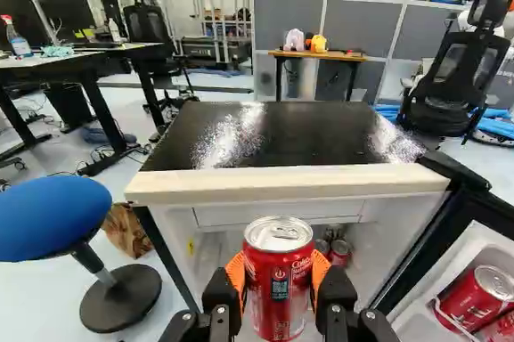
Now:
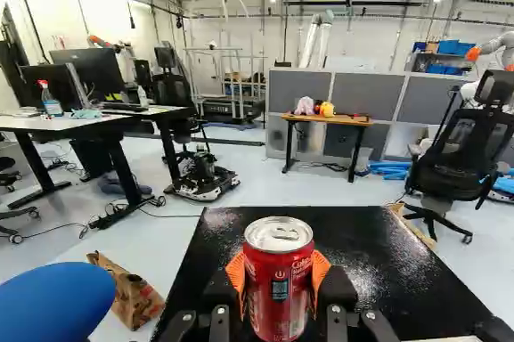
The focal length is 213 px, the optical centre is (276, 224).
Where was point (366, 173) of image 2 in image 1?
hidden
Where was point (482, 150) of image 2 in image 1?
[472, 79]
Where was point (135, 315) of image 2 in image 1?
[136, 242]
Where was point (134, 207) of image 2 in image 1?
[120, 154]
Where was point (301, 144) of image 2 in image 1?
[292, 88]
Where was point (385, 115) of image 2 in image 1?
[380, 52]
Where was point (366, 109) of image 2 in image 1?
[360, 44]
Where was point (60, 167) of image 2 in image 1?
[37, 121]
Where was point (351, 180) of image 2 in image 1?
hidden
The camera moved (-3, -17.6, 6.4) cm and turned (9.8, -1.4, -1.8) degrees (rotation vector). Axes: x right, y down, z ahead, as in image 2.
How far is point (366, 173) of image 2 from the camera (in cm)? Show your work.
In image 1: hidden, so can't triangulate
Estimated depth ≈ 291.2 cm
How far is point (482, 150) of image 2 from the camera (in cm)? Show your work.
In image 1: (472, 79)
Lens distortion: too large to triangulate
Estimated depth ≈ 134.6 cm
